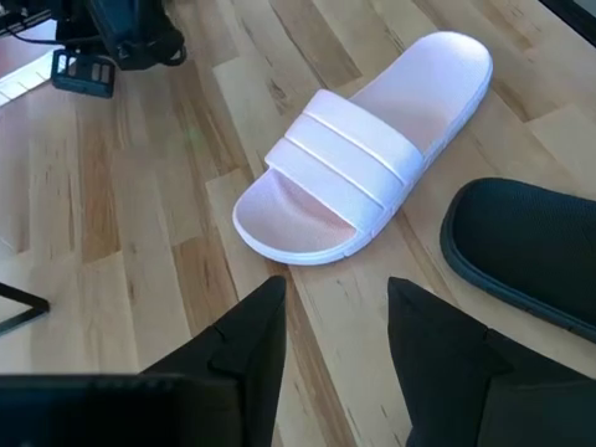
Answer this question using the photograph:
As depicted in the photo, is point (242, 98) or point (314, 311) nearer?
point (314, 311)

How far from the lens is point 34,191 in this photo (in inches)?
16.51

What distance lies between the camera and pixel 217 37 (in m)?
0.47

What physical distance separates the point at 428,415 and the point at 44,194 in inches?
17.56

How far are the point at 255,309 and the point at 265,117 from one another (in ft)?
1.10

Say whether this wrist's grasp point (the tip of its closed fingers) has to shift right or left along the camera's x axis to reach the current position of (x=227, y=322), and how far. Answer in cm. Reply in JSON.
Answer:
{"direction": "left", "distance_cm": 2.6}

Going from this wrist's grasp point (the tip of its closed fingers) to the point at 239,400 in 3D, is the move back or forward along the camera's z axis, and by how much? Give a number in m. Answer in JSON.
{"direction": "back", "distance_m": 0.055}

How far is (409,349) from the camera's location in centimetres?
8.6

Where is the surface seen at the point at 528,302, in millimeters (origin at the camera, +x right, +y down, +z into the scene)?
(141, 48, 240)

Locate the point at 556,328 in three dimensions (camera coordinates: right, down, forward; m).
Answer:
(0.166, 0.067, 0.251)

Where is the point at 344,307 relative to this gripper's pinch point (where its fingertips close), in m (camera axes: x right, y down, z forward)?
(0.021, 0.041, 0.181)

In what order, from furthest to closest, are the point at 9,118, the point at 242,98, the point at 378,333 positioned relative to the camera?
the point at 9,118 > the point at 242,98 > the point at 378,333

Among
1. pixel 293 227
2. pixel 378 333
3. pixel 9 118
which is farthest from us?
pixel 9 118

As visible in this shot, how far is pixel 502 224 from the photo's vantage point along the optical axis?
0.846 ft

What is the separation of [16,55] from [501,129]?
0.55m

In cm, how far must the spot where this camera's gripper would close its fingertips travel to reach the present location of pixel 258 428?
4.7

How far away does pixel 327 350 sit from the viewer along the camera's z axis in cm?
27.9

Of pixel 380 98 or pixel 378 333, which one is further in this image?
pixel 380 98

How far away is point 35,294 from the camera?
358mm

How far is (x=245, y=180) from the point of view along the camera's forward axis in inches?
14.28

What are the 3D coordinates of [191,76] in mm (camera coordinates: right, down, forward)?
(-116, -162, 445)

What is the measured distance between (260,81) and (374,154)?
19.6cm

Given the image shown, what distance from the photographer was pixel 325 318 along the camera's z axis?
0.29 meters

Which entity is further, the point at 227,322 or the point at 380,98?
the point at 380,98

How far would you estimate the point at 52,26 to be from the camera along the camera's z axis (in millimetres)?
501

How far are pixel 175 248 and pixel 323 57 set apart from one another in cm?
24.1

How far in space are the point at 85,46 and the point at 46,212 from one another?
17.3 centimetres
